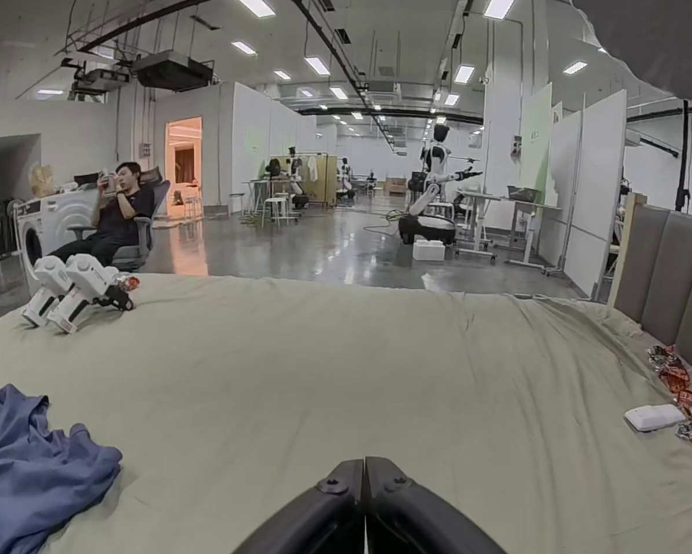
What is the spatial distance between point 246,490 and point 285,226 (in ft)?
16.576

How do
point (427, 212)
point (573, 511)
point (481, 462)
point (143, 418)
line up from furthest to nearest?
point (427, 212), point (143, 418), point (481, 462), point (573, 511)

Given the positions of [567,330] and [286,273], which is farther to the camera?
[286,273]

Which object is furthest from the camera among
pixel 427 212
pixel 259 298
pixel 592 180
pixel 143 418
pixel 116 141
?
pixel 116 141

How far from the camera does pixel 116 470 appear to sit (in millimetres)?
285

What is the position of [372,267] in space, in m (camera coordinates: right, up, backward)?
(0.246, 0.086, -3.087)

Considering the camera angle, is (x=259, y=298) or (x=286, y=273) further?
(x=286, y=273)

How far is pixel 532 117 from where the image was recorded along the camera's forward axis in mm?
3468

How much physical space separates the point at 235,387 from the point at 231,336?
185 millimetres

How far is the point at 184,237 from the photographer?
4.699 m

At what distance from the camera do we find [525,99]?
4.685 metres

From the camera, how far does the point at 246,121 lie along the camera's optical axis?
250.23 inches

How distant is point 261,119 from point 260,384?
725.0 centimetres

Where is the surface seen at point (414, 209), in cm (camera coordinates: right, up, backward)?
(84.4, 86.2, -405.4)

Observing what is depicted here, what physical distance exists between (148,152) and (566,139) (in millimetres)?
7870

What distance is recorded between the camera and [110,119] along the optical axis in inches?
222.42

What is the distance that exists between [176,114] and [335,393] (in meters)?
7.932

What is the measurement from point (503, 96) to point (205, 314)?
19.681 feet

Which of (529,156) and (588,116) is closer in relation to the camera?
(588,116)

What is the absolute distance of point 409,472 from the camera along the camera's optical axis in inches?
12.93

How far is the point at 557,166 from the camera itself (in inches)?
125.17

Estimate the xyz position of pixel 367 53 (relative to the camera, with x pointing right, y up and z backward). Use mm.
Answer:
(372, 4985, -6354)

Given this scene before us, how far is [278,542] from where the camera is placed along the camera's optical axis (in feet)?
0.177
